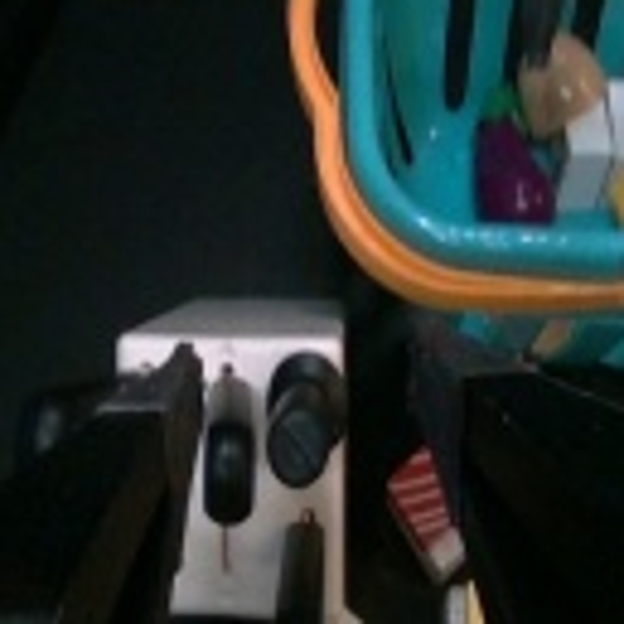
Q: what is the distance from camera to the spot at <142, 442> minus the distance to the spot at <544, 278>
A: -14.6 cm
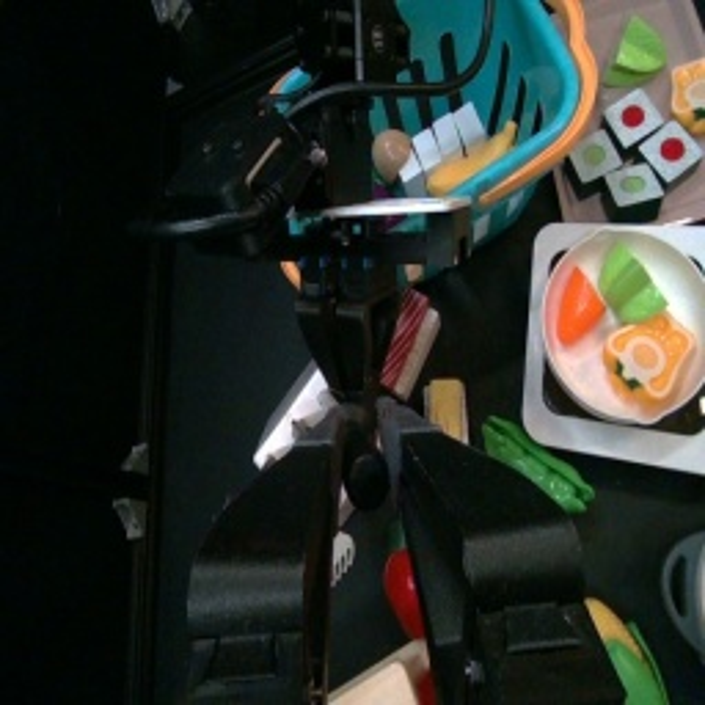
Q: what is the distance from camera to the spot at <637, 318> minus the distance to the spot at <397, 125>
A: -14.0 cm
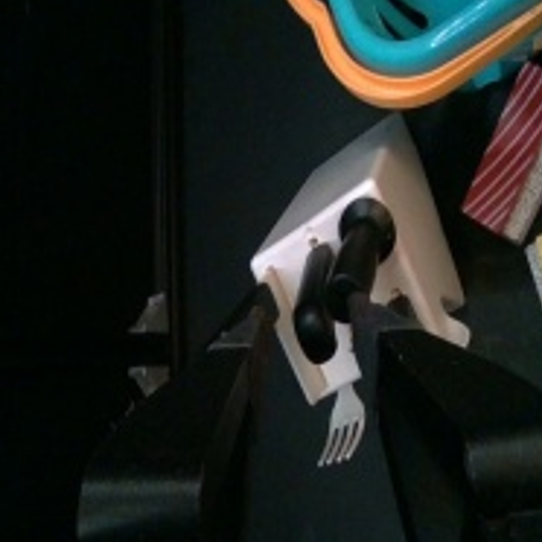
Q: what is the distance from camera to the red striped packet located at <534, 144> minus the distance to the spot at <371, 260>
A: 8.2 cm
